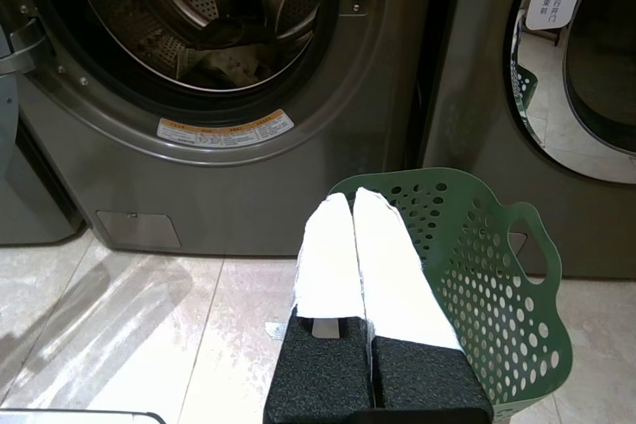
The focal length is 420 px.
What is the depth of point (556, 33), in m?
0.539
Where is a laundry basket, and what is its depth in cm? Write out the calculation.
Location: (499, 308)
Edge pixels: (412, 170), (563, 382)
Span in the image = sqrt((563 - 412)^2 + (382 - 170)^2) = 260 px
Real span: about 38.3 cm
Depth = focal length * real span / span in the image = 420 * 38.3 / 260 = 61.9 cm
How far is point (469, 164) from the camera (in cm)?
74.0
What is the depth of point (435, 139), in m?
0.725
